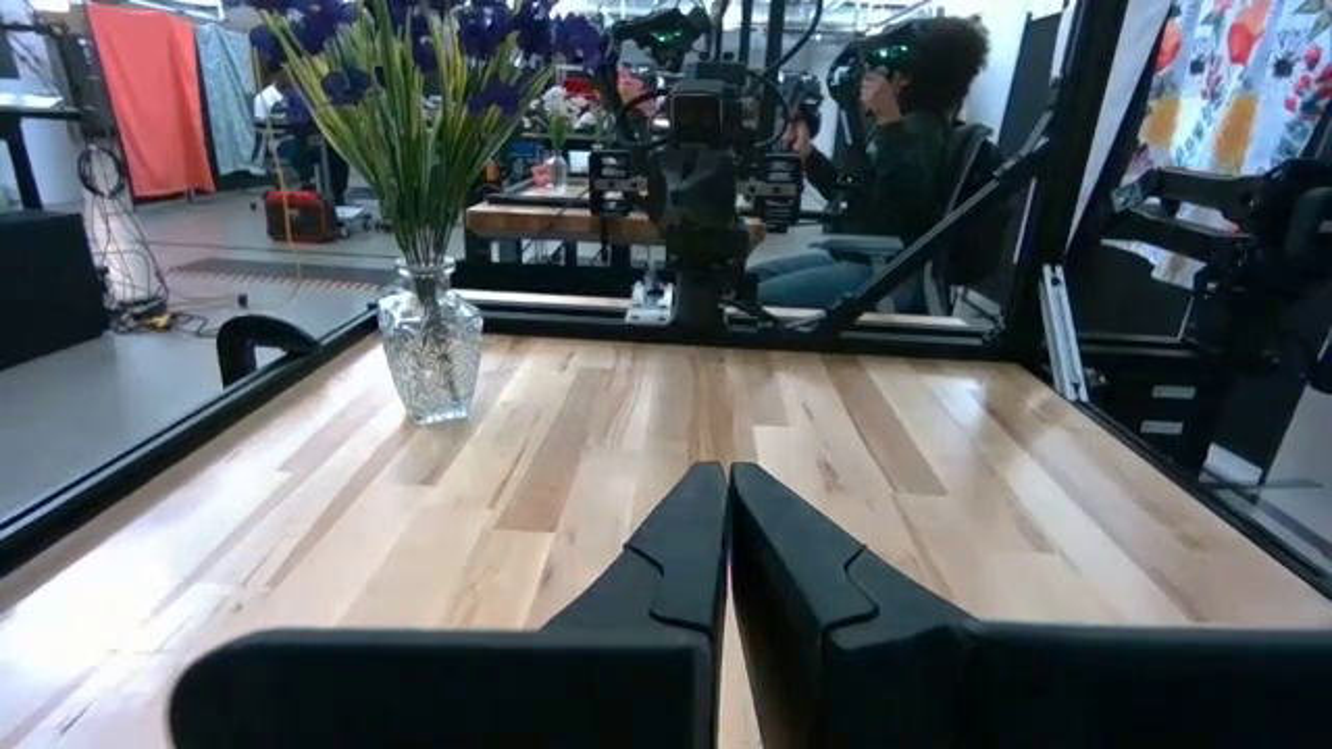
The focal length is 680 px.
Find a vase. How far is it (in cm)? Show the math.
Position in the image: (427, 315)
Opposite edges: (430, 267), (430, 423)
Size in pixels = 423 − 267 = 156 px
Physical size ≈ 12.9 cm
Depth = focal length × physical size ÷ size in pixels = 680 × 12.9 ÷ 156 = 56.2 cm
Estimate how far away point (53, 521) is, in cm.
38.0
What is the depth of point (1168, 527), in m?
0.446
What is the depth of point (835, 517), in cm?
44.3
